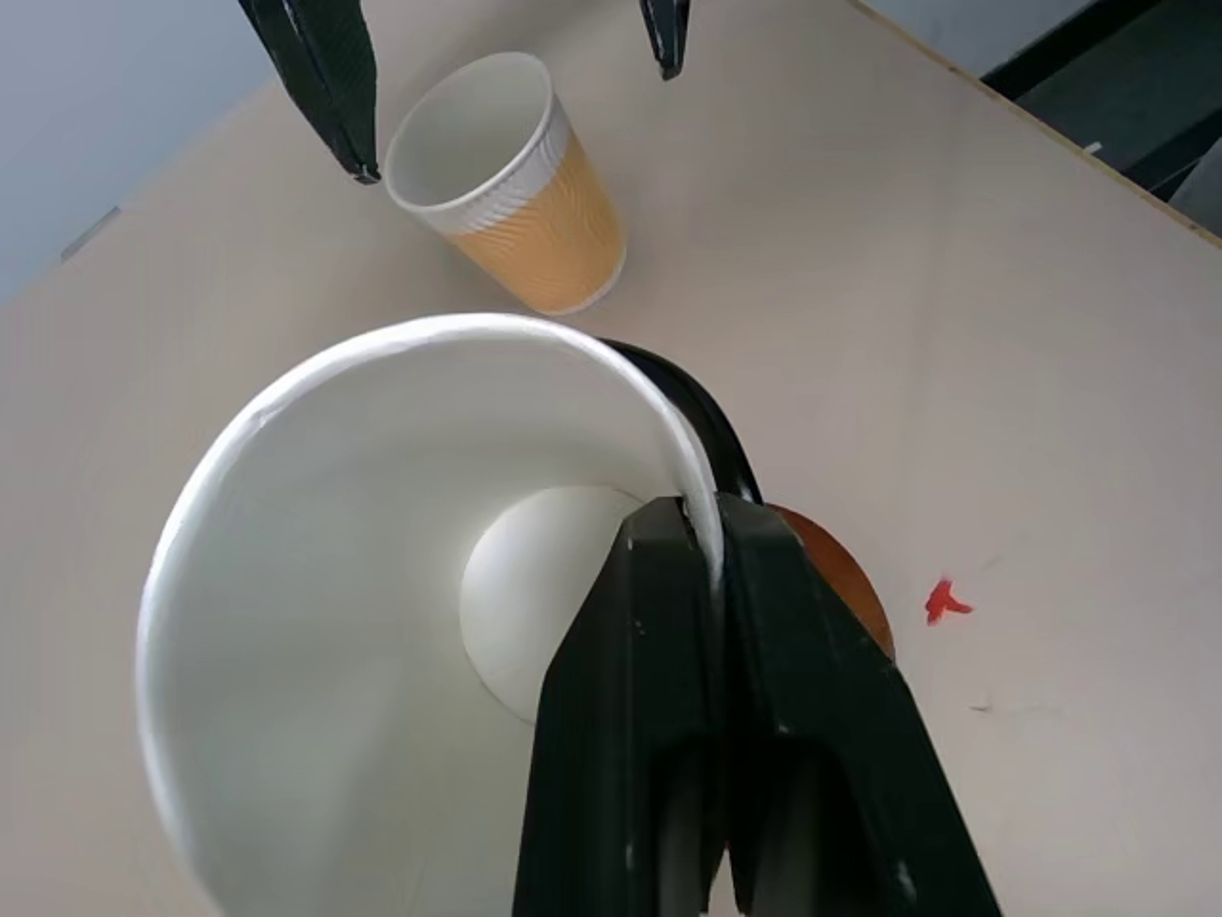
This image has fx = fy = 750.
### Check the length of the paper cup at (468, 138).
10.0 centimetres

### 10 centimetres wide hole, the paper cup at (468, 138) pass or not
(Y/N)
Y

